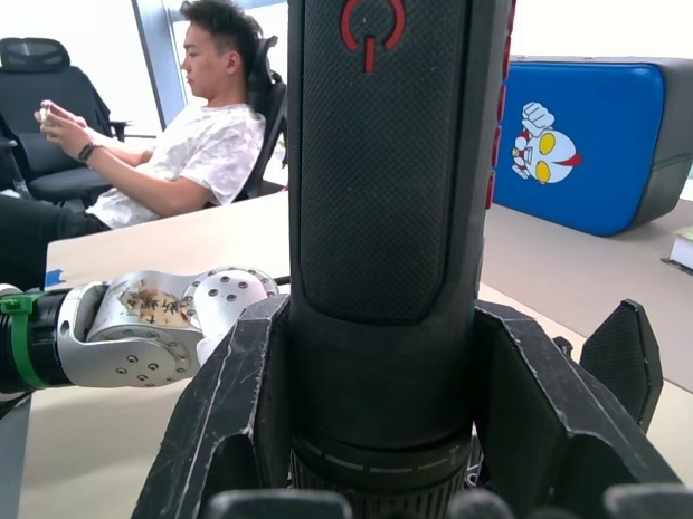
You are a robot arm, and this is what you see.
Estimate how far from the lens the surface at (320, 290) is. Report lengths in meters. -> 0.07 m
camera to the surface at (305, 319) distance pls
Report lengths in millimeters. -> 73 mm
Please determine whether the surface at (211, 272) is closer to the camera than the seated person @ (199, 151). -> yes
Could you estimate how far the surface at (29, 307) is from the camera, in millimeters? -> 230 mm
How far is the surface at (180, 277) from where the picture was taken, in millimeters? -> 264 mm
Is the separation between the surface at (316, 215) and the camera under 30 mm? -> no
